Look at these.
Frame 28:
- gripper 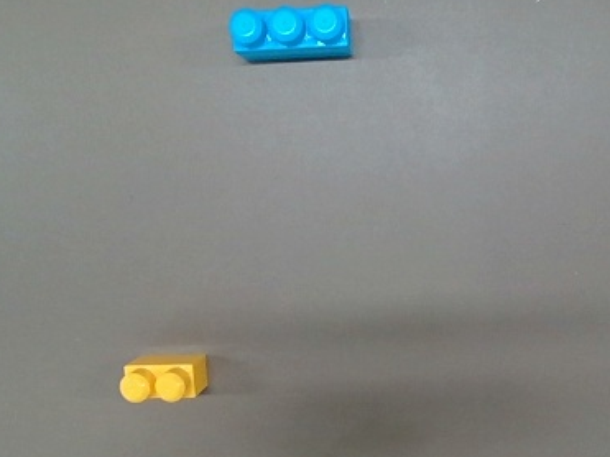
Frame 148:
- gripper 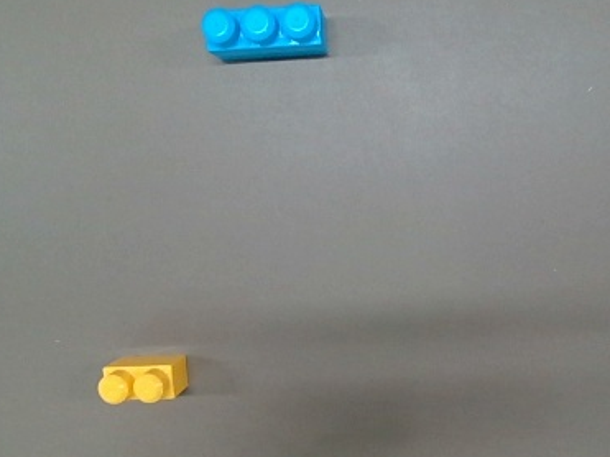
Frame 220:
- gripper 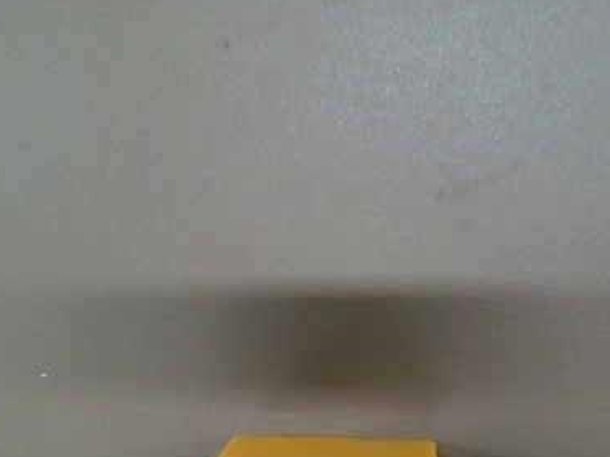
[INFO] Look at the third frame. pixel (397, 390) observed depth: 183 mm.
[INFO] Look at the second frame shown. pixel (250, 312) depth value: 589 mm.
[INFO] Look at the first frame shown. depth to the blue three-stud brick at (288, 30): 515 mm.
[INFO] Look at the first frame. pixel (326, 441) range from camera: 589 mm.
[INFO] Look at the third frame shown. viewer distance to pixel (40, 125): 197 mm.
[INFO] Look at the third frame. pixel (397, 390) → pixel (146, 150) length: 101 mm.
